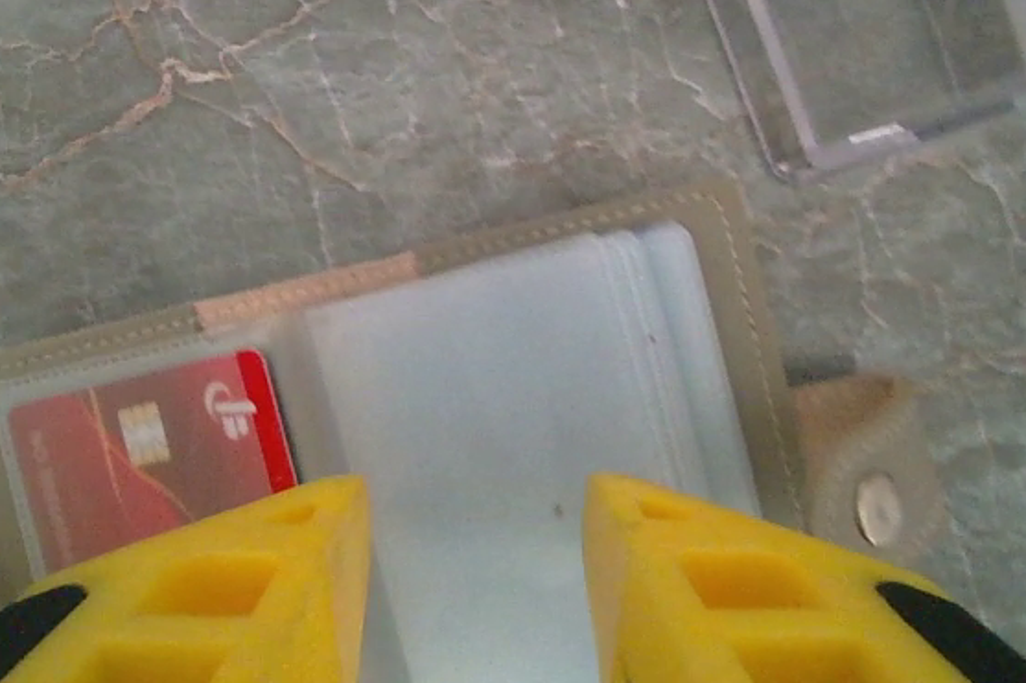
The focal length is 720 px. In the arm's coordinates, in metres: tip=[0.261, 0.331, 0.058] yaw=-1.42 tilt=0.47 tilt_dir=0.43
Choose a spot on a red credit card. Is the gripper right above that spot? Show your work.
Red credit card: at (120, 463)
Spot straight below the gripper: (506, 425)
Offset right in the picture ≈ -0.071 m
Offset up in the picture ≈ -0.007 m
Picture right, in the arm's axes = (cos(yaw), sin(yaw)) = (cos(-1.42), sin(-1.42)) = (0.150, -0.989)
Picture up, in the arm's axes = (-sin(yaw), cos(yaw)) = (0.989, 0.150)
Move = offset right × picture right + offset up × picture up = -0.071 × (0.150, -0.989) + (-0.007) × (0.989, 0.150) = (-0.018, 0.069) m
New position = tip + move = (0.261, 0.331) + (-0.018, 0.069) = (0.243, 0.400) m
Distance to move = √((-0.018)² + 0.069²) = 0.071 m
Lined up (within 0.02 m)? 0.071 ≥ 0.02, so no
